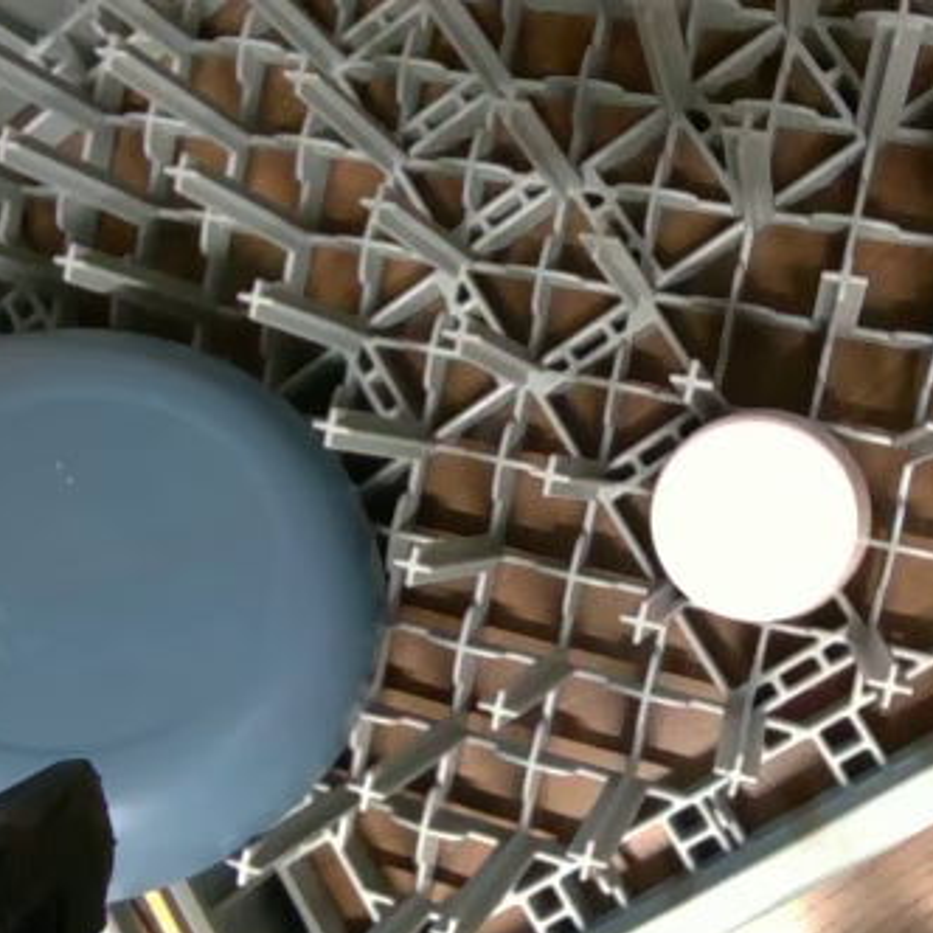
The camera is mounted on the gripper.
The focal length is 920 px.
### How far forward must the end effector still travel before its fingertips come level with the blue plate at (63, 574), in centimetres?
17.7

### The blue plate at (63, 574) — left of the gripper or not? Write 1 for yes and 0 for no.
1

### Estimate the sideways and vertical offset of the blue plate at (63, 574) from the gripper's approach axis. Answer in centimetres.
16.6 to the left, then 6.8 down

